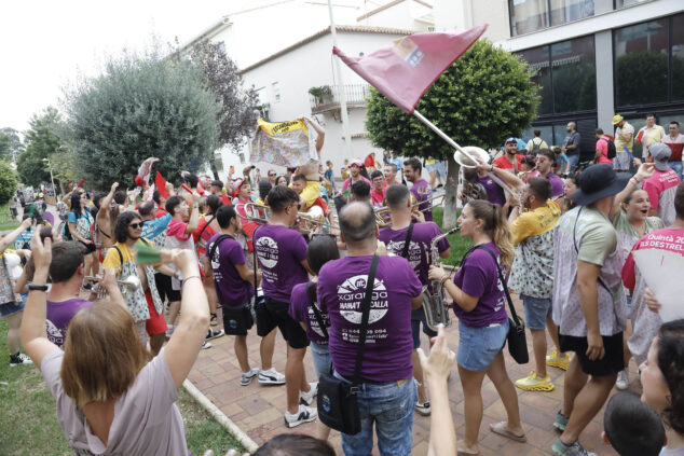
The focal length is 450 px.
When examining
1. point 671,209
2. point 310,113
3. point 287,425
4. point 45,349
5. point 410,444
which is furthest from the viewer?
point 310,113

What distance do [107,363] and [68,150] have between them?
12.1 m

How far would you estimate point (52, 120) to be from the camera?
12977 millimetres

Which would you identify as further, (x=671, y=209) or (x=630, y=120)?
(x=630, y=120)

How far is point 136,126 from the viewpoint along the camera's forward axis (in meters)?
11.2

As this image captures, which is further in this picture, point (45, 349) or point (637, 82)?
point (637, 82)

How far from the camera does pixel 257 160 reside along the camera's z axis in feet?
21.8

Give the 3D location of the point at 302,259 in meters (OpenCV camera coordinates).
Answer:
(-0.37, 0.30, 4.27)

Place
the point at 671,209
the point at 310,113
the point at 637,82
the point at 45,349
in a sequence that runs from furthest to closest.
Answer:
the point at 310,113 → the point at 637,82 → the point at 671,209 → the point at 45,349

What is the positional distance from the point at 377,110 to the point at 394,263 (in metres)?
8.23

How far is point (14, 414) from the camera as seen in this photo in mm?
5027

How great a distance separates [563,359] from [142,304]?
430 cm

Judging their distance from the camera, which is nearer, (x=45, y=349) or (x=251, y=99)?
(x=45, y=349)

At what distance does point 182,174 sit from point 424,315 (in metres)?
6.95

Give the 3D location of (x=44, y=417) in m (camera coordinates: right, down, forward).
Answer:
(-3.23, 2.07, 4.90)

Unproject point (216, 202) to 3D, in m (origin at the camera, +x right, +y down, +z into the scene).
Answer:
(-1.87, -0.39, 6.71)

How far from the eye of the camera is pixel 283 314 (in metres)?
4.43

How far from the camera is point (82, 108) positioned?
36.9ft

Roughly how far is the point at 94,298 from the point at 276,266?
161 centimetres

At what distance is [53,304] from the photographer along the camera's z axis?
3180 mm

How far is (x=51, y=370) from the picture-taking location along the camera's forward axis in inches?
80.7

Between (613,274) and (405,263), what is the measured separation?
1.64m

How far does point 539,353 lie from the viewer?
4188 millimetres
